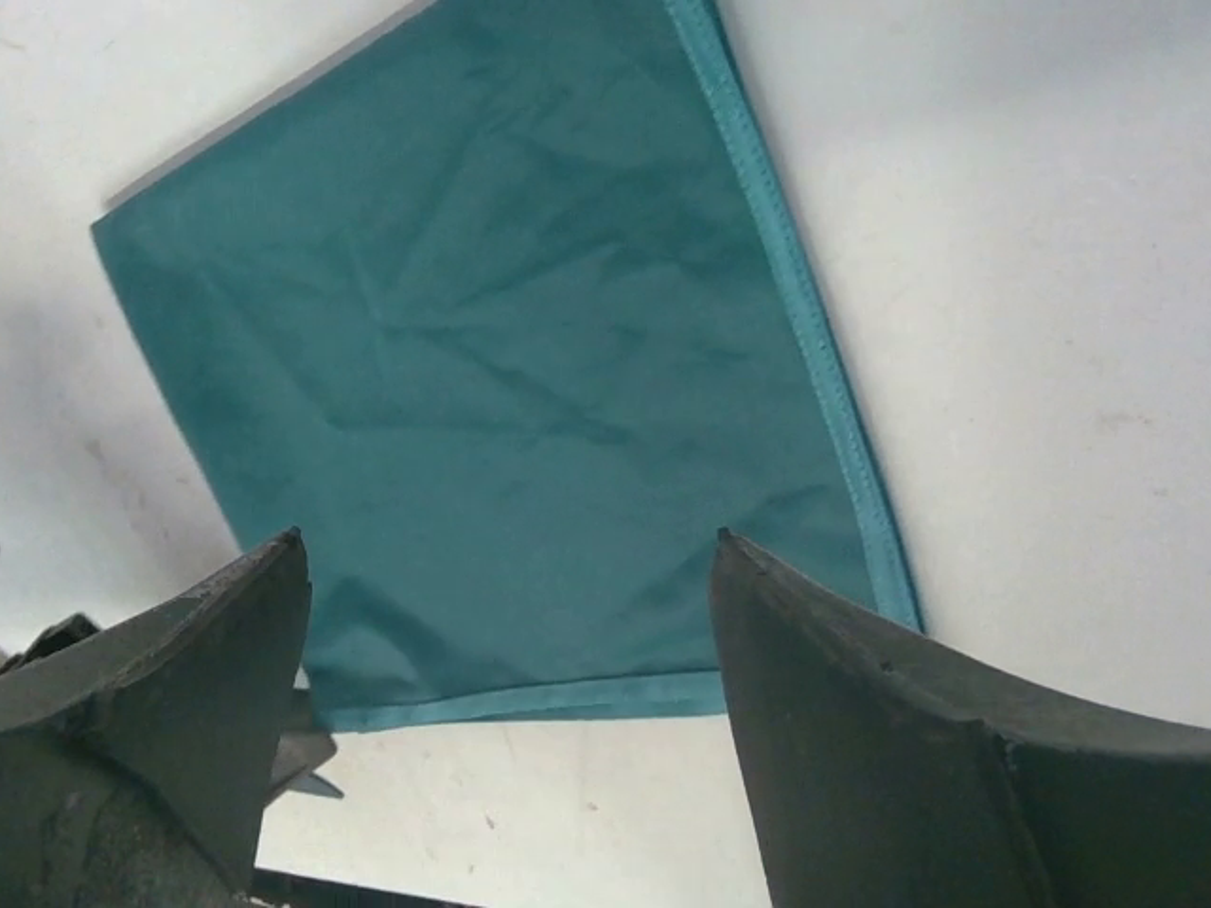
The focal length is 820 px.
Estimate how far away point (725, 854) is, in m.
0.311
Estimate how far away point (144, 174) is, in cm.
30.4
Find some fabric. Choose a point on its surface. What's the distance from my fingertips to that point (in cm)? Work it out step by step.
Where the fingertips would meet: pixel (507, 547), depth ≈ 14.9 cm
Fabric: pixel (460, 279), depth ≈ 25.7 cm
Forward = object depth - fingertip depth = 25.7 - 14.9 = 10.8 cm
Right of the fingertips ≈ -1.6 cm
Down from the fingertips ≈ -7.2 cm
Distance = √(forward² + right² + down²) = √(10.8² + (-1.6)² + (-7.2)²) = 13.1 cm
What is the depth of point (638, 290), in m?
0.234
